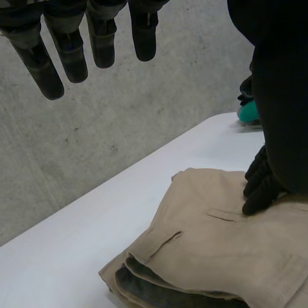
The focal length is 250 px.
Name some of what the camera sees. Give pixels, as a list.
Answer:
- folded trousers (222,251)

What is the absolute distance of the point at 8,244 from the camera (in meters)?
0.566

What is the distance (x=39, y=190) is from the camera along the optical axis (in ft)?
2.026

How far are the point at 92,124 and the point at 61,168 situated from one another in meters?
0.145

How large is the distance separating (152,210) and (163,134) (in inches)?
16.61

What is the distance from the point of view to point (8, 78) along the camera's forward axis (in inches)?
22.54

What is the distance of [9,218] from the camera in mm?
581

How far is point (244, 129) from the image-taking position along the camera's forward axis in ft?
2.181

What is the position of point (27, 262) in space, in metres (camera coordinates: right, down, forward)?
(-0.229, 0.197, 0.449)

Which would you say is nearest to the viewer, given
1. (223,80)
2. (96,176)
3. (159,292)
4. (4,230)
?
(159,292)

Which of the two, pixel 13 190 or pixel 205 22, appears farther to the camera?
pixel 205 22

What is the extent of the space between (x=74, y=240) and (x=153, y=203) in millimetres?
160

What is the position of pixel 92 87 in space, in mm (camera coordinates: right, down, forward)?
(-170, -184, 689)

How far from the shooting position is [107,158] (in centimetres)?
72.3

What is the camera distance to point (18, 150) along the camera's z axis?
588 mm

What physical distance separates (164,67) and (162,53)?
45mm

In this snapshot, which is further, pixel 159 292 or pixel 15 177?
pixel 15 177

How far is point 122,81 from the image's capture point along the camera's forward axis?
74.3 cm
